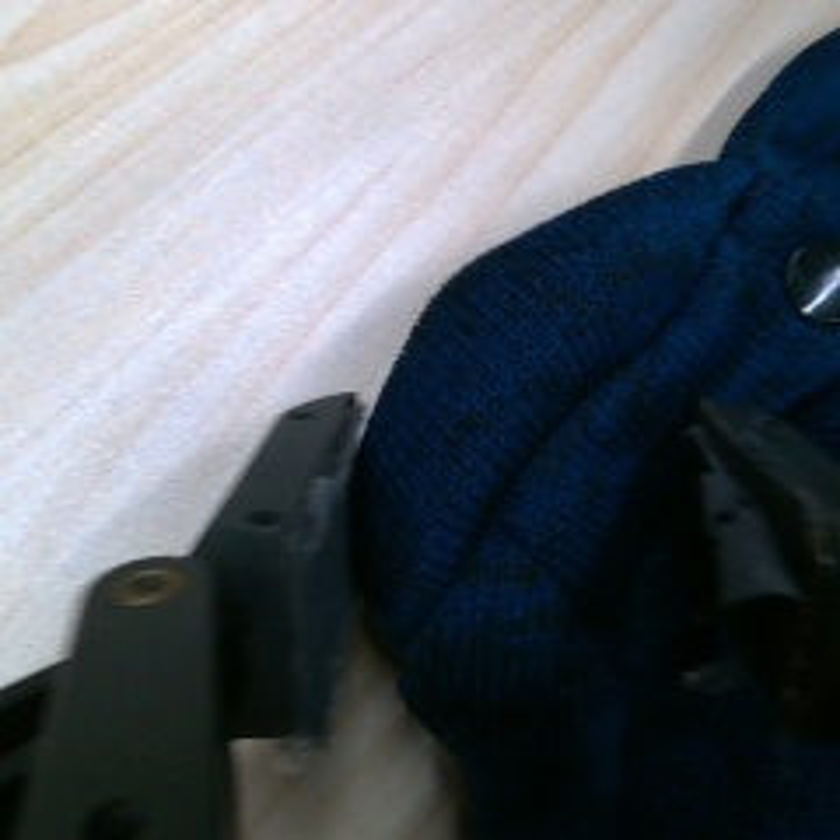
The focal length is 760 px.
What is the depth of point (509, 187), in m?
0.126
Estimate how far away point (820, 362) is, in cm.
9.4
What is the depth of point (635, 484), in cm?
8.9
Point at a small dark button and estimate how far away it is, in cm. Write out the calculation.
Location: (827, 285)
Endpoints: (826, 243), (826, 323)
Size in the image = 323 − 243 = 80 px
Physical size ≈ 1.1 cm
Depth = focal length × physical size ÷ size in the image = 760 × 1.1 ÷ 80 = 10.5 cm
